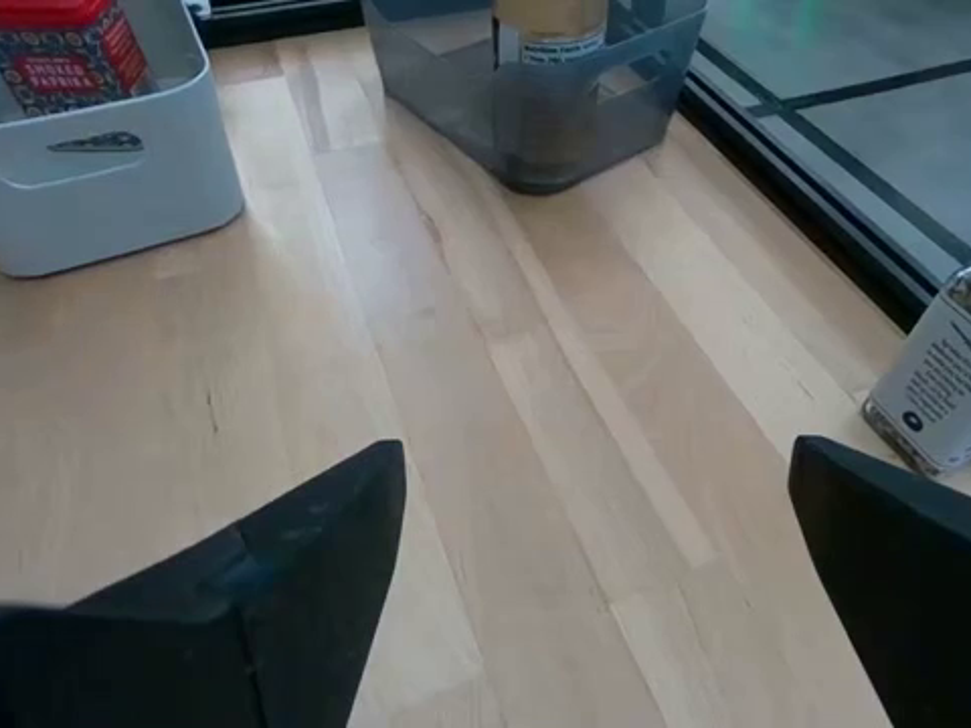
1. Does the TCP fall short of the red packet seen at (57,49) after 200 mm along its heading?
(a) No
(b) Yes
(b) Yes
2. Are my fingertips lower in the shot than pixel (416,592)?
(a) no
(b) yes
(a) no
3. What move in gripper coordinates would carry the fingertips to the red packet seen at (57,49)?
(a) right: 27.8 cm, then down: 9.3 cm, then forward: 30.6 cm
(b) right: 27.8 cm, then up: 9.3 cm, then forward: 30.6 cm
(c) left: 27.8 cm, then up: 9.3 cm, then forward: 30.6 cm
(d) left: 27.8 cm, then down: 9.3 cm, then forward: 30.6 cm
(c) left: 27.8 cm, then up: 9.3 cm, then forward: 30.6 cm
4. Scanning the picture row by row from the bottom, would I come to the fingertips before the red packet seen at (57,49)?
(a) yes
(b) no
(a) yes
